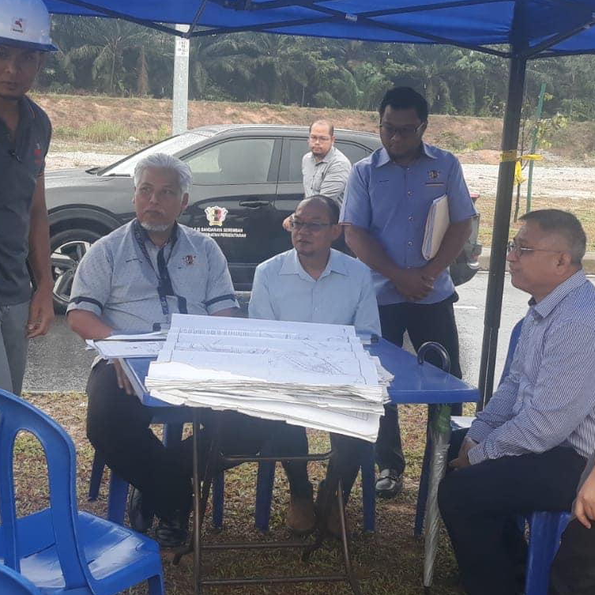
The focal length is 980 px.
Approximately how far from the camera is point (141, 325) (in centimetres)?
372

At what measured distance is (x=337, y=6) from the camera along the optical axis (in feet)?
15.0

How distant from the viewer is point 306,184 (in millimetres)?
7862

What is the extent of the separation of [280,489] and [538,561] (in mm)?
1578

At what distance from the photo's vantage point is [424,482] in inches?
155

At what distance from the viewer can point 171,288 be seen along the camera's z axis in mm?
3754

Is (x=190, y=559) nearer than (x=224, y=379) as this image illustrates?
No

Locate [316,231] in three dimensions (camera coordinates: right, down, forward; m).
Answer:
(0.07, -0.25, 3.72)

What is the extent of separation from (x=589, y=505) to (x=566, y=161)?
32.0 meters

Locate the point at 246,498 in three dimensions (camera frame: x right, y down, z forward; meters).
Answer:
(-0.23, 0.87, 4.29)

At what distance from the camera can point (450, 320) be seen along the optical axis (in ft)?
14.3

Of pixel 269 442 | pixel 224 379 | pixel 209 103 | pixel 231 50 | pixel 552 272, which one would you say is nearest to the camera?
pixel 224 379

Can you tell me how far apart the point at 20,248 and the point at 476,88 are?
42.7 meters

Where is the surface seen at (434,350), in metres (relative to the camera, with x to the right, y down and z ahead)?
(0.53, 0.20, 3.86)

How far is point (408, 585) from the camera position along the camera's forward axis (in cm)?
358

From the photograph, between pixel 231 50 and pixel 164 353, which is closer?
pixel 164 353

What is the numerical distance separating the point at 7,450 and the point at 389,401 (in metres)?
1.08

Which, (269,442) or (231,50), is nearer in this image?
(269,442)

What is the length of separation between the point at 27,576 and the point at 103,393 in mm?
1038

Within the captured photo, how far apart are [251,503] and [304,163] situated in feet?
14.0

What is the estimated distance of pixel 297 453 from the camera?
374cm

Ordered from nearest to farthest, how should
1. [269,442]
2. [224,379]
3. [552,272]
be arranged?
[224,379] < [552,272] < [269,442]

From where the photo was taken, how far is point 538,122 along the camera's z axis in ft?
51.6
